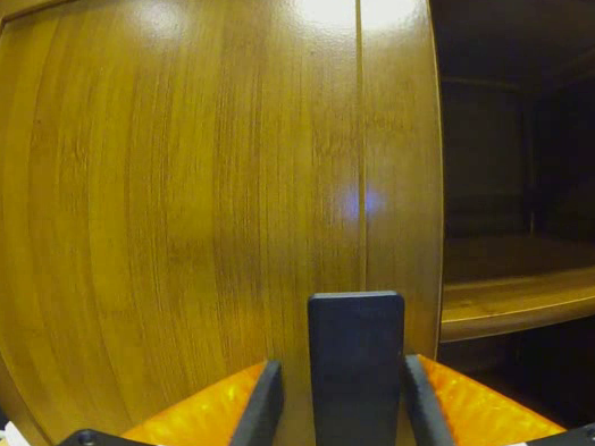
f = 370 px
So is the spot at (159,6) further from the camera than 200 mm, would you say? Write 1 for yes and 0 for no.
0
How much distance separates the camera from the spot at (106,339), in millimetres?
155 mm
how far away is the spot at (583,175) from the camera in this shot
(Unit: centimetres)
34.0 cm
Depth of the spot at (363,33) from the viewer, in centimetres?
13.2 cm
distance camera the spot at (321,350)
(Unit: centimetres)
11.5 cm
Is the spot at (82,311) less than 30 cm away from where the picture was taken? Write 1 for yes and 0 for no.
1
